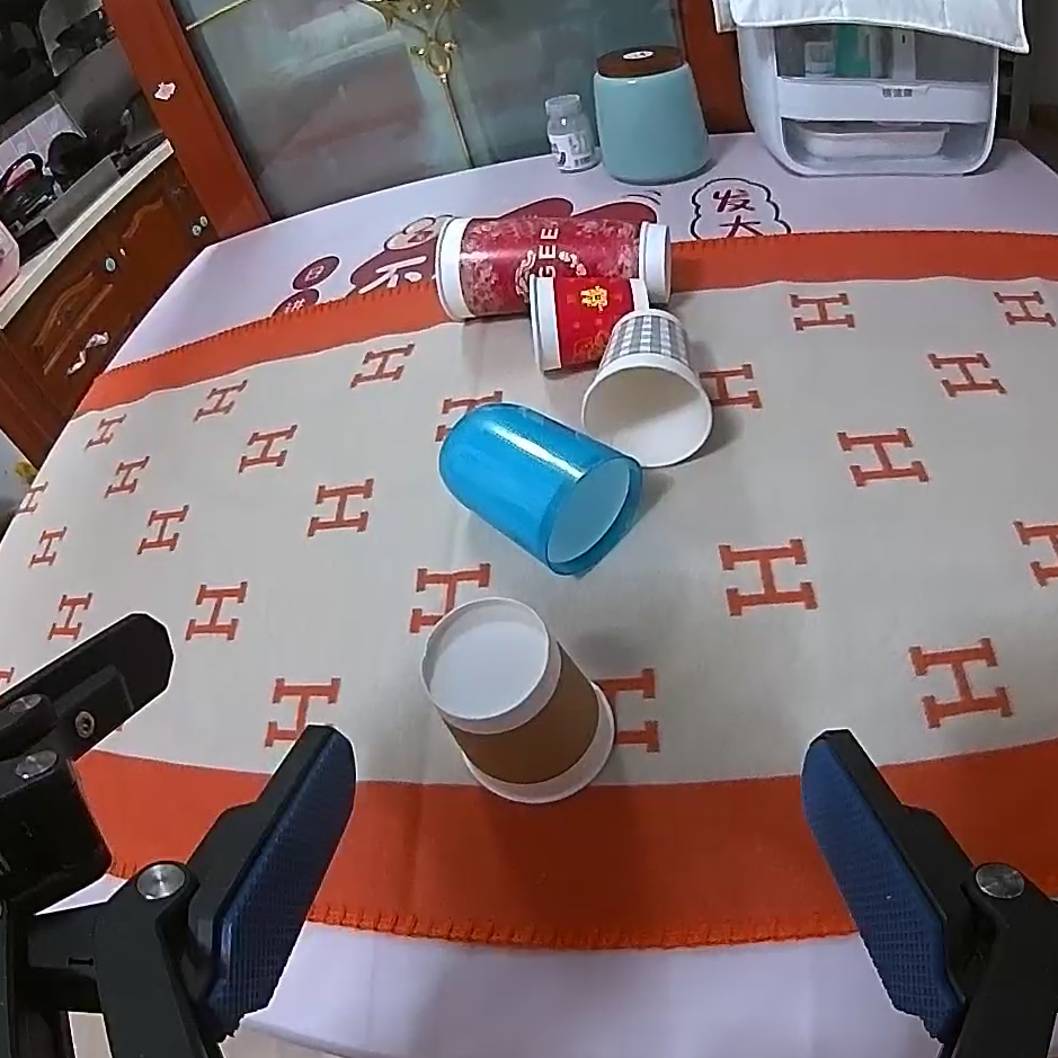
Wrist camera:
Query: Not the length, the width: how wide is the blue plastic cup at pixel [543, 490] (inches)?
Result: 3 inches
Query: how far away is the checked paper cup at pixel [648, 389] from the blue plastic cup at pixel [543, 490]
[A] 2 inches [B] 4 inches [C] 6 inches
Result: B
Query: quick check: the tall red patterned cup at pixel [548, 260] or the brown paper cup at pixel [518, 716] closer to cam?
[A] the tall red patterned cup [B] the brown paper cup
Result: B
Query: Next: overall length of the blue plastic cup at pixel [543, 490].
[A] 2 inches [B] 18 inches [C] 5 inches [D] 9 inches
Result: C
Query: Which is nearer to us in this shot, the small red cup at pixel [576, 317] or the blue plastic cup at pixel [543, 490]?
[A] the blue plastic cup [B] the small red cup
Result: A
